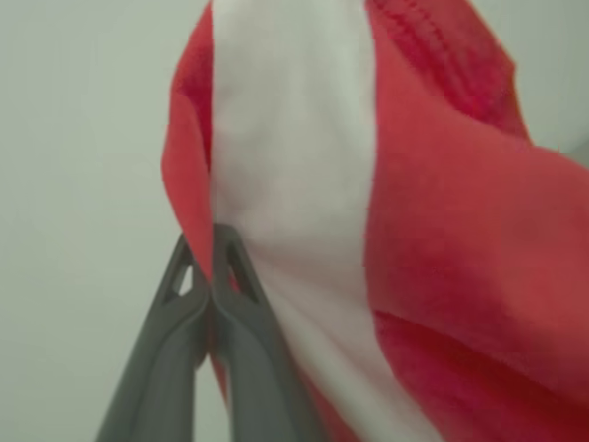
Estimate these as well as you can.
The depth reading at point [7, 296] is 390 mm.
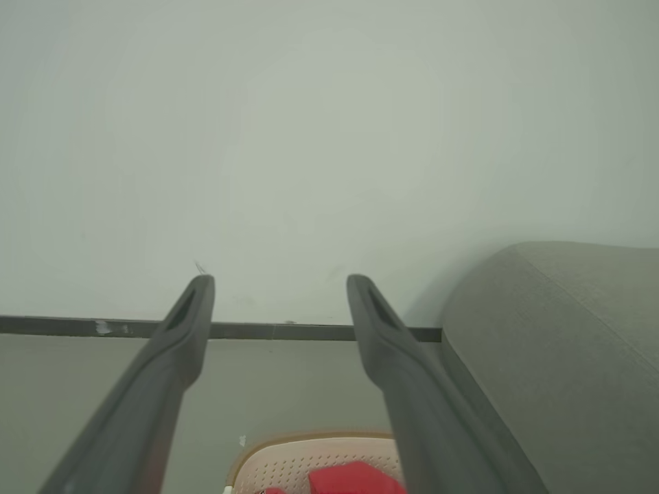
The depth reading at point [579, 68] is 526 mm.
